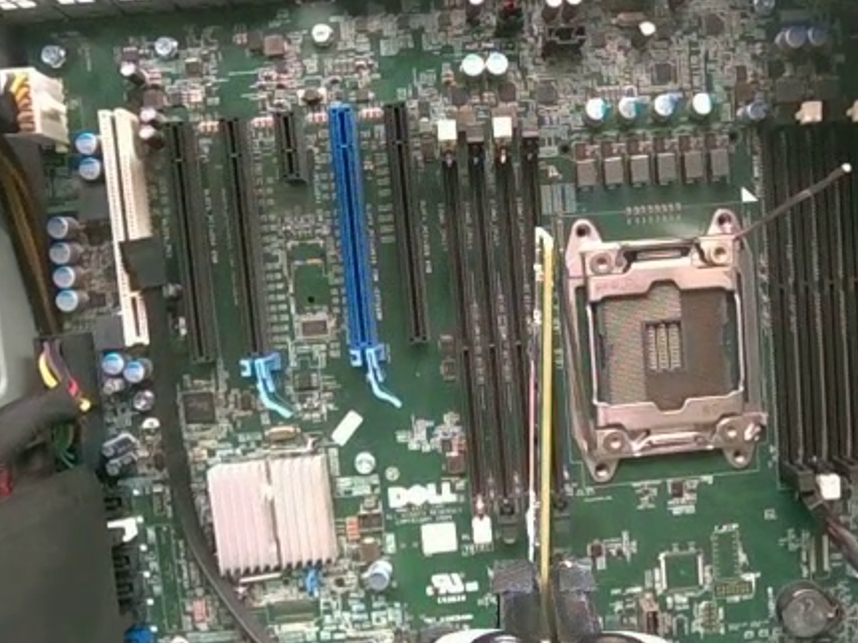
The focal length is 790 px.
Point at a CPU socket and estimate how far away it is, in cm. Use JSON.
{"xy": [661, 313], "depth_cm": 31.0}
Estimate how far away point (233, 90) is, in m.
0.299
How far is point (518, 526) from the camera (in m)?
0.310
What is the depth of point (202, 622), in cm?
31.2
